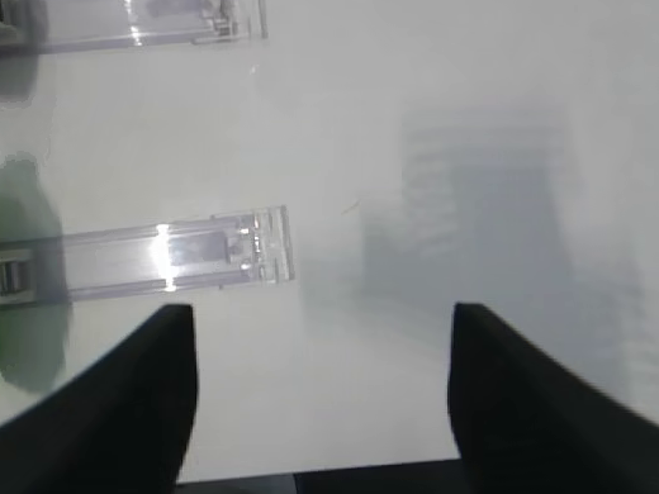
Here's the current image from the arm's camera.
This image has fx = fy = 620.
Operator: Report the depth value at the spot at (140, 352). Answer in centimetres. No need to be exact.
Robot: roughly 10 centimetres
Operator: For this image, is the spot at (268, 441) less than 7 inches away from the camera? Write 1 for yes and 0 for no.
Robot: 0
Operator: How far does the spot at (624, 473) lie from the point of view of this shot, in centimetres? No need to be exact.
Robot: roughly 7 centimetres
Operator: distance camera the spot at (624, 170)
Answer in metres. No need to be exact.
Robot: roughly 0.31 metres
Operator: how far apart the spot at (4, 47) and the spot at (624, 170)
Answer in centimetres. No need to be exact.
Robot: roughly 32 centimetres
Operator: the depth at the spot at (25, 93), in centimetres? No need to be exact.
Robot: roughly 31 centimetres
